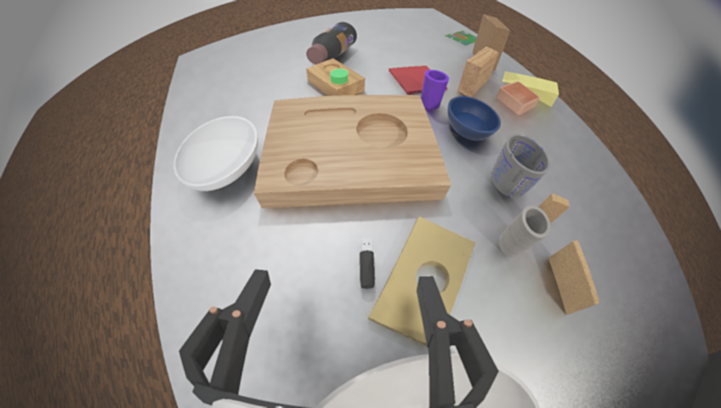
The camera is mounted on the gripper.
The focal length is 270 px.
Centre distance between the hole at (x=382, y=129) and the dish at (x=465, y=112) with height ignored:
125 mm
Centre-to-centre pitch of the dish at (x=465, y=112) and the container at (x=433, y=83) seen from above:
61 mm
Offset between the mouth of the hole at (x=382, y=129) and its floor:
10 mm
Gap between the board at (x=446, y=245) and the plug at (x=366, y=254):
7 mm
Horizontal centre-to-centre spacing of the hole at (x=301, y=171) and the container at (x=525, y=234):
204 mm
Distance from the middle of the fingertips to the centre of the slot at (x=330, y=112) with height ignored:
184 mm
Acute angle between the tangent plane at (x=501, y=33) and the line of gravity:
1°
